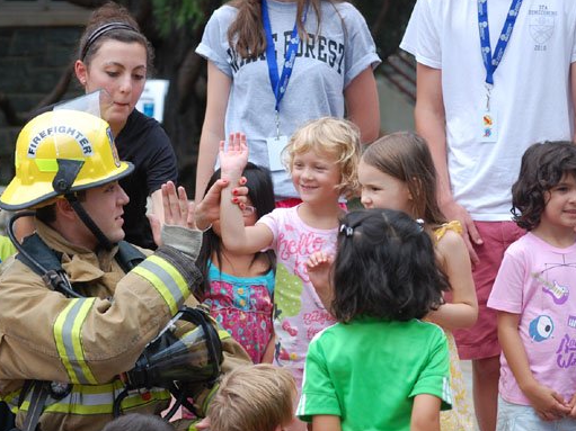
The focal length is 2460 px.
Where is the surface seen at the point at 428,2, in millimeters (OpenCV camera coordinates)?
(576, -871, 10050)

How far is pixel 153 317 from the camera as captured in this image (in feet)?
22.1

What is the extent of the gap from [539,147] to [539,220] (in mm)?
273

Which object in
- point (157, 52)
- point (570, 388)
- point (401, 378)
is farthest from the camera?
point (157, 52)

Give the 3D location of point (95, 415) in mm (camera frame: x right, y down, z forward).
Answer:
(-552, 574, 7037)

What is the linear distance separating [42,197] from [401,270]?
105cm

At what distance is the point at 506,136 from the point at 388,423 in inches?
121

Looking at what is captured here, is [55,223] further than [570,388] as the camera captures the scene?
No

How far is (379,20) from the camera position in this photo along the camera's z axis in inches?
867

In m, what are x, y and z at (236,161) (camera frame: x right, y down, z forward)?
(-0.19, -0.19, 8.83)

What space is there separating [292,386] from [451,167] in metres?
2.95

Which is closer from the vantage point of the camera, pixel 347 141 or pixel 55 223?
pixel 55 223

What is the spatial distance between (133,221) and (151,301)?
3013mm

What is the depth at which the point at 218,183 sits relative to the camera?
884 centimetres

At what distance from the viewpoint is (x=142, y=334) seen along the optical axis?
669 centimetres

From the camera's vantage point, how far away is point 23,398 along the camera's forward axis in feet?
23.2

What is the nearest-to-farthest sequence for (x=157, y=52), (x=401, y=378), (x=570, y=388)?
(x=401, y=378) → (x=570, y=388) → (x=157, y=52)

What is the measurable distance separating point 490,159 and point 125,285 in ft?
10.7

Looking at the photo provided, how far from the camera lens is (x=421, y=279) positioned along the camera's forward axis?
273 inches

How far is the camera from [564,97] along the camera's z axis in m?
9.76

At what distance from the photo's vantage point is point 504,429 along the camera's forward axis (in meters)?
9.27

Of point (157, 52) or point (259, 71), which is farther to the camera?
point (157, 52)

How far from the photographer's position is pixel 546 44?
9.66m
